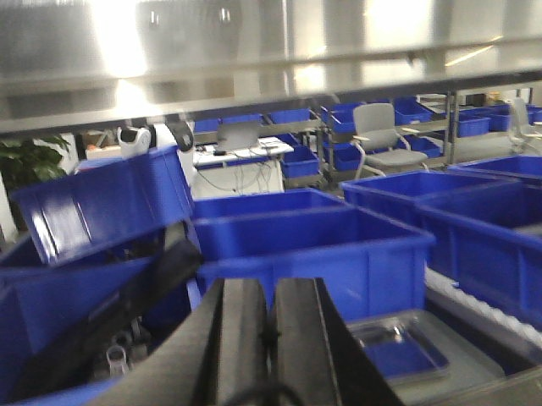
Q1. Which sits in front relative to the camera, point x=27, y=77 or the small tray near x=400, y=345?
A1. Comparing how far point x=27, y=77 and the small tray near x=400, y=345 are from the camera, the nearer is point x=27, y=77.

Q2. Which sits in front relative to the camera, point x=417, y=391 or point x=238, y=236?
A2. Comparing how far point x=417, y=391 and point x=238, y=236 are from the camera, the nearer is point x=417, y=391.

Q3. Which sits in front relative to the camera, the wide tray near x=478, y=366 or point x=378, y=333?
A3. Comparing how far the wide tray near x=478, y=366 and point x=378, y=333 are from the camera, the nearer is the wide tray near x=478, y=366.

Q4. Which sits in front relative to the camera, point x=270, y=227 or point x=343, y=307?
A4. Comparing how far point x=270, y=227 and point x=343, y=307 are from the camera, the nearer is point x=343, y=307.

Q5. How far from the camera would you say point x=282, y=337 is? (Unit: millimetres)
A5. The scene depth at point x=282, y=337 is 92 millimetres.

